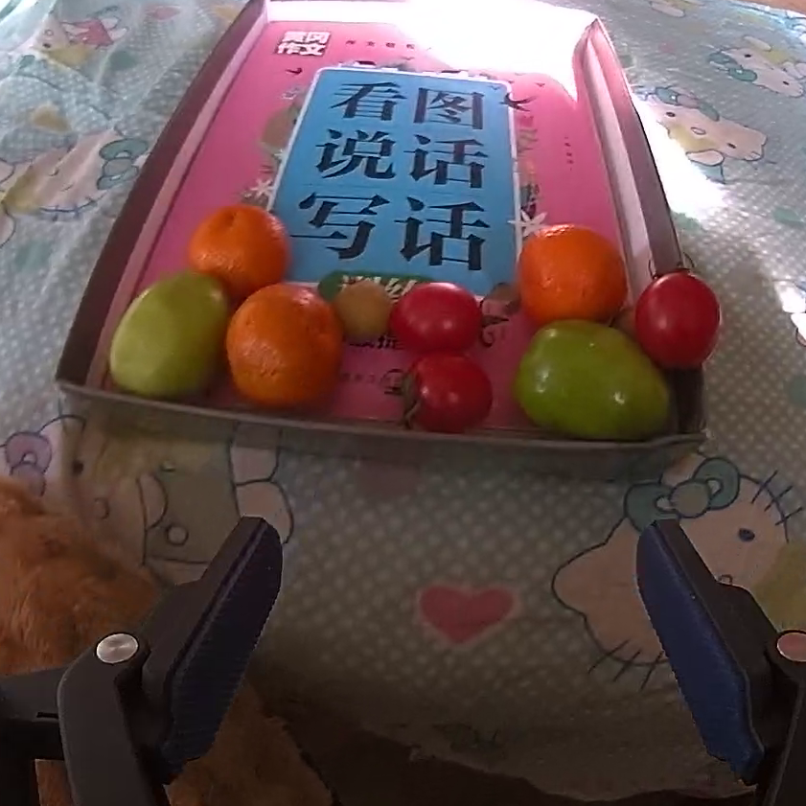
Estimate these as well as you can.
Operator: Would a 3 inches slot accommodate the green fruit at column 585, row 383 widthwise?
Robot: Yes
Operator: How far is the red tomato at column 676, row 327 to the green fruit at column 585, row 383 in inches?
Robot: 1.4 inches
Operator: From where the camera stands, is the red tomato at column 676, row 327 or the tray at column 516, row 124 closer?
Robot: The red tomato
